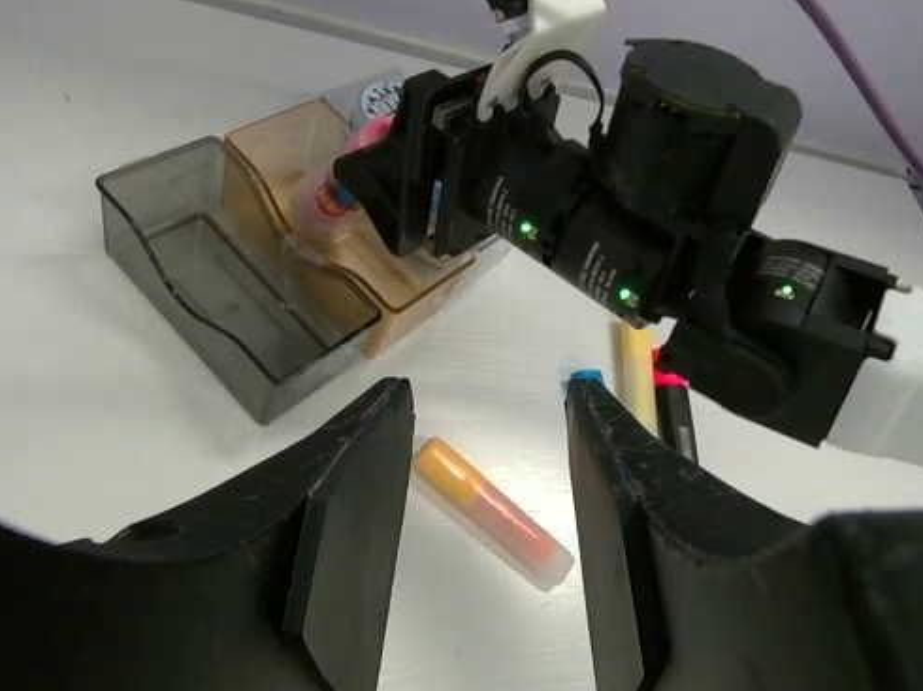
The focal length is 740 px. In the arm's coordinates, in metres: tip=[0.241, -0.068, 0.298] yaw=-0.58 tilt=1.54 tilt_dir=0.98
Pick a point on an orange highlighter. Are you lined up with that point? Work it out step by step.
Orange highlighter: at (441, 467)
Spot straight below the gripper: (276, 671)
Offset right in the image ~ 0.074 m
Offset up in the image ~ 0.118 m
Image right, in the arm's axes = (cos(yaw), sin(yaw)) = (cos(-0.58), sin(-0.58)) = (0.836, -0.548)
Image up, in the arm's axes = (-sin(yaw), cos(yaw)) = (0.548, 0.836)
Move = offset right * image right + offset up * image up = 0.074 * (0.836, -0.548) + 0.118 * (0.548, 0.836) = (0.127, 0.058) m
New position = tip + move = (0.241, -0.068) + (0.127, 0.058) = (0.368, -0.010) m
Length of the move = sqrt(0.127**2 + 0.058**2) = 0.140 m
Lined up (within 0.02 m)? 0.140 >= 0.02, so no
